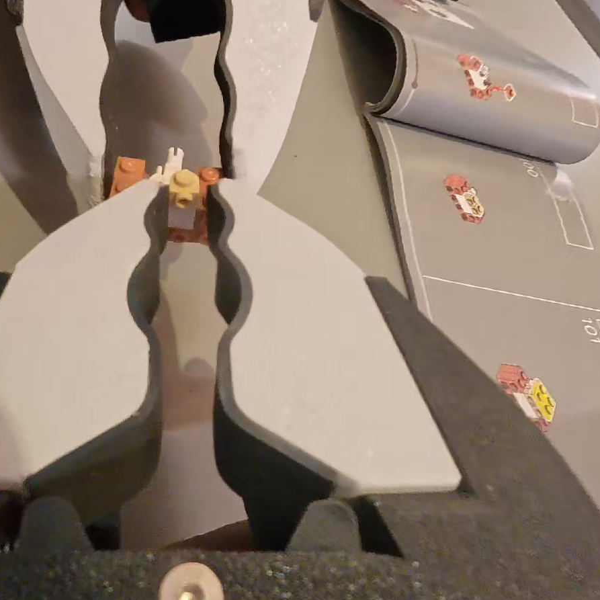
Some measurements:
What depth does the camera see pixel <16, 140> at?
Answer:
roughly 17.8 centimeters
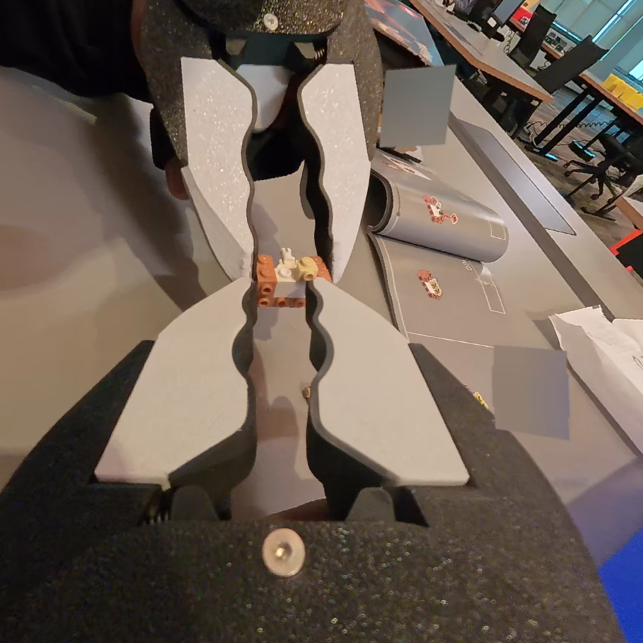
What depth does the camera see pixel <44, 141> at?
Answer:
roughly 19.4 centimeters
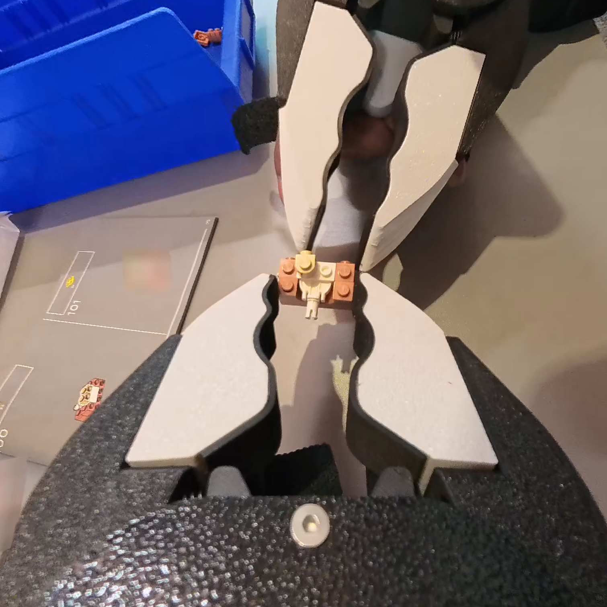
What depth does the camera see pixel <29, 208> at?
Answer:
roughly 32.0 centimeters
